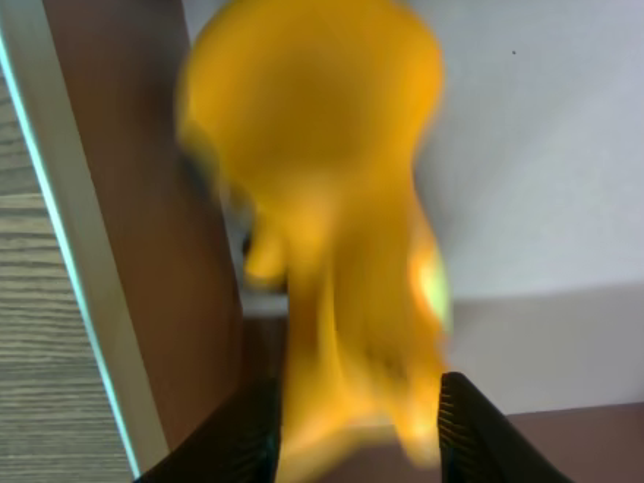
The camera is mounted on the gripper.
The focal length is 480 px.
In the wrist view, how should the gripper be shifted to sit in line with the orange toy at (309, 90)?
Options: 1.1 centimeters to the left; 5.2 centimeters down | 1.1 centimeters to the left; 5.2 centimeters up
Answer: 1.1 centimeters to the left; 5.2 centimeters up
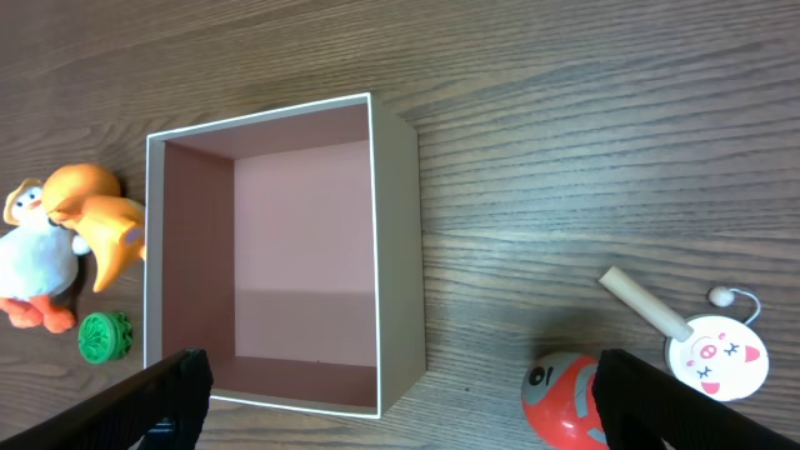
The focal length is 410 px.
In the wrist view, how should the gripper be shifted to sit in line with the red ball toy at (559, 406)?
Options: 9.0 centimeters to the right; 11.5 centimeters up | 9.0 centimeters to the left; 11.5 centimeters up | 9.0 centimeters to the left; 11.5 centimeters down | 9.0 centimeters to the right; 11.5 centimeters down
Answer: 9.0 centimeters to the right; 11.5 centimeters down
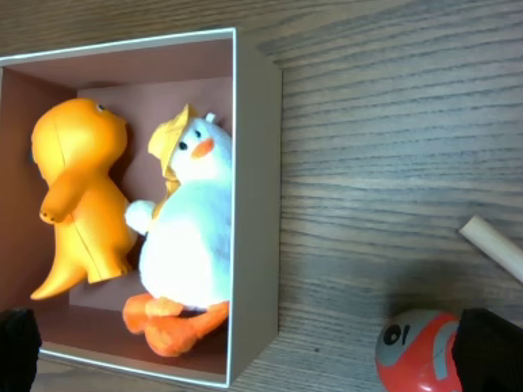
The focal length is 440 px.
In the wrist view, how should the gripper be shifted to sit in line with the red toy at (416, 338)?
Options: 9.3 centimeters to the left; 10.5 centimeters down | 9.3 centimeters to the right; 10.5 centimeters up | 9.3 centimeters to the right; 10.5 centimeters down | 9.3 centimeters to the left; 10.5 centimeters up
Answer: 9.3 centimeters to the right; 10.5 centimeters down
